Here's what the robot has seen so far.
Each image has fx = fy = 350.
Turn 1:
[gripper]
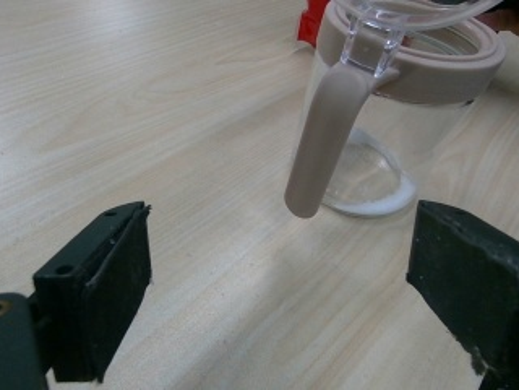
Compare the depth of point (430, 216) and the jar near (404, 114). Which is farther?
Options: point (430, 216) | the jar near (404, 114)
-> the jar near (404, 114)
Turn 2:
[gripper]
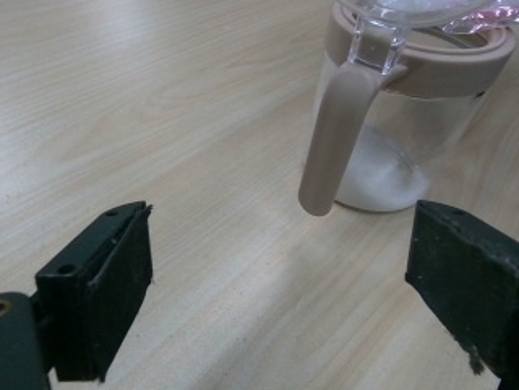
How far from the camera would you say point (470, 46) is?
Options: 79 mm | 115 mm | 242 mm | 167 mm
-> 167 mm
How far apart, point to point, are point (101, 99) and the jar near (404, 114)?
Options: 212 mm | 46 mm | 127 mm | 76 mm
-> 212 mm
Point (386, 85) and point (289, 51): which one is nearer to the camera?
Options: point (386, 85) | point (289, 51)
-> point (386, 85)
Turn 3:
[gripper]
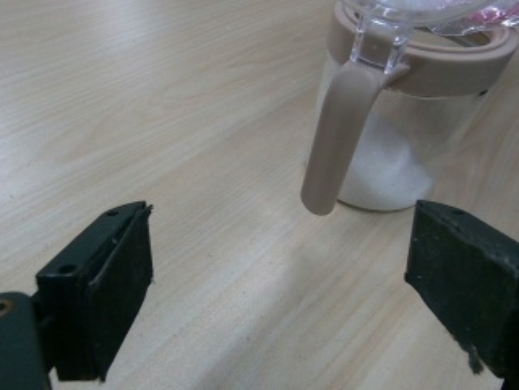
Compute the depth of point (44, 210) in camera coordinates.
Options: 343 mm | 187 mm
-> 187 mm
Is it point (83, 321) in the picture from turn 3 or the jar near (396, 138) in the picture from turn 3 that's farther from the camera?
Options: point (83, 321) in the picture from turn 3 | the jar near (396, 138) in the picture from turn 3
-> the jar near (396, 138) in the picture from turn 3
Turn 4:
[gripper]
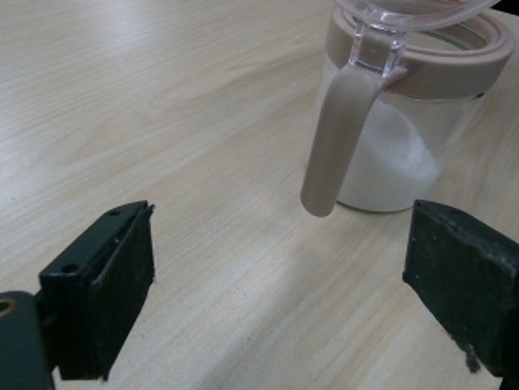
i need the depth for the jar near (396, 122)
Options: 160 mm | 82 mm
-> 160 mm
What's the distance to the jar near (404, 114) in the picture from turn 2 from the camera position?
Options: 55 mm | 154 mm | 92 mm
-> 154 mm
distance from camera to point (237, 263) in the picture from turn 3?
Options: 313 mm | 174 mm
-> 174 mm
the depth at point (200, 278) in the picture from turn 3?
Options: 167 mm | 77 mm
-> 167 mm
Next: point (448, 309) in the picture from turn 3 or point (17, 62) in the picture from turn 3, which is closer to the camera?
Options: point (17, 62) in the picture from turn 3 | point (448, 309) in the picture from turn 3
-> point (448, 309) in the picture from turn 3
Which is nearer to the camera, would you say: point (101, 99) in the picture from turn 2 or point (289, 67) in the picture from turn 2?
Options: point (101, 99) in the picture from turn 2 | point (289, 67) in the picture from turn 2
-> point (101, 99) in the picture from turn 2
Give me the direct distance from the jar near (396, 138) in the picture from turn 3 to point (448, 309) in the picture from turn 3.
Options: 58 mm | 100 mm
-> 100 mm
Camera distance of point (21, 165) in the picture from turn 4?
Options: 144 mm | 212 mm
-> 212 mm
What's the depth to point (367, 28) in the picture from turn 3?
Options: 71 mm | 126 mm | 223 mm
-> 126 mm
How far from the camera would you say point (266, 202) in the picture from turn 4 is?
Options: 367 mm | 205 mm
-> 205 mm
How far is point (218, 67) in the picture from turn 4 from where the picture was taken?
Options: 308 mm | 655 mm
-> 308 mm
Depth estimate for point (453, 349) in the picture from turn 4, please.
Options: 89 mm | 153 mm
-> 153 mm
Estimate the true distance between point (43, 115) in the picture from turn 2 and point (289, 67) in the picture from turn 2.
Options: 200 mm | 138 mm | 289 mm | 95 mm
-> 200 mm
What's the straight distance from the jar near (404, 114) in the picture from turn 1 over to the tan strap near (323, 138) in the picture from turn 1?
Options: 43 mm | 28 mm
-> 43 mm
